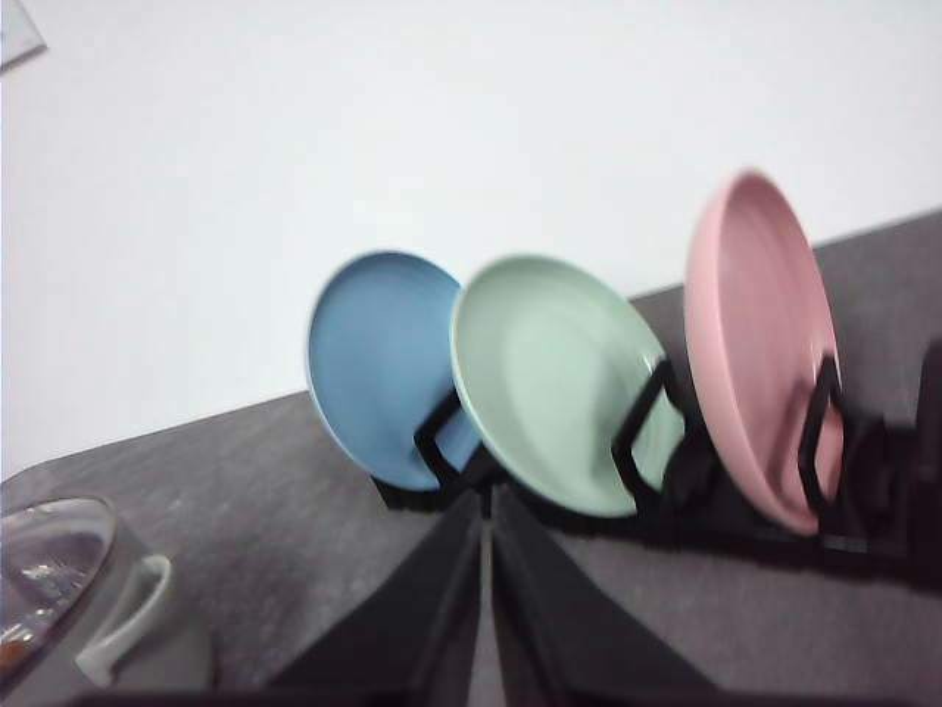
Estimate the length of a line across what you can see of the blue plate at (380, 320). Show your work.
Real size ~ 18.6 cm
Edges: (373, 475), (387, 252)
Size in the image = sqrt((387 - 373)**2 + (475 - 252)**2) = 223 px
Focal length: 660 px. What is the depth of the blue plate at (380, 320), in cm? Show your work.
Depth = focal length * real size / size in the image = 660 * 18.6 / 223 = 55.0 cm
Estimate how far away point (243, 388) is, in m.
0.907
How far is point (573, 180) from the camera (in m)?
0.724
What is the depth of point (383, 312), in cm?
57.0
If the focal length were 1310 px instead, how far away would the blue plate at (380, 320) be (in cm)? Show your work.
Depth = focal length * real size / size in the image = 1310 * 18.6 / 223 = 109.3 cm
